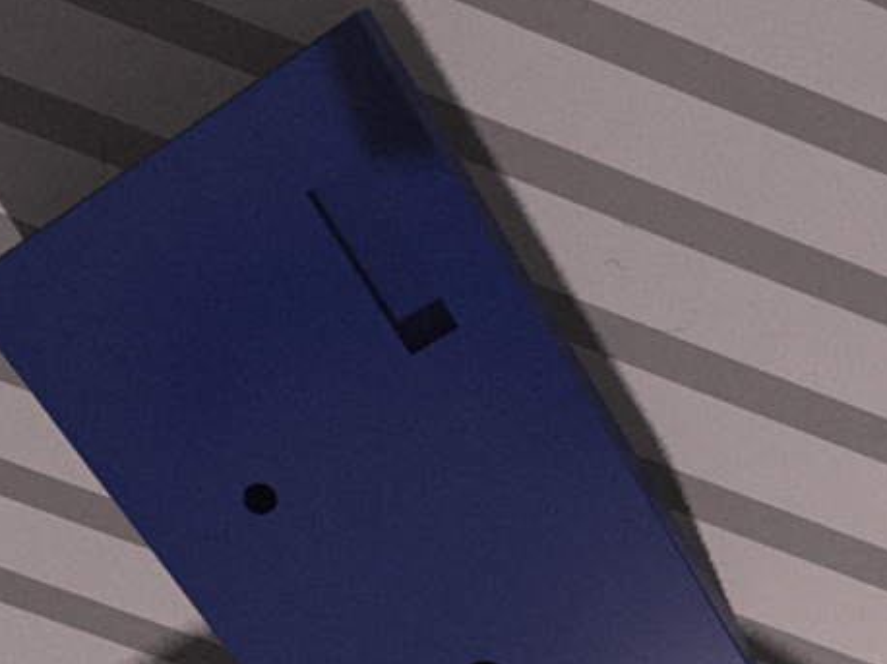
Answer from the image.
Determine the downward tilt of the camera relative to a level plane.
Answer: 74 deg
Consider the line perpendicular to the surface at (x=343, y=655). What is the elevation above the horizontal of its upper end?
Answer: 90 deg
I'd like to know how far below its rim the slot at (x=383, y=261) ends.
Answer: 0.4 centimetres
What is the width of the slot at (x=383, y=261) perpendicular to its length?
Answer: 0.9 centimetres
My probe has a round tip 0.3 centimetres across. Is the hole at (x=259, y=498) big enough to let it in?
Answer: yes
